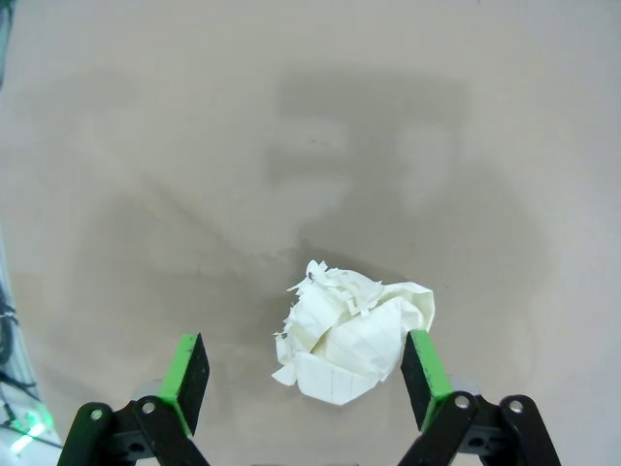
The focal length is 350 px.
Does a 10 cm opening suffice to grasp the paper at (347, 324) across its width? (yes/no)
Yes
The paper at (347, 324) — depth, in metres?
About 0.128 m
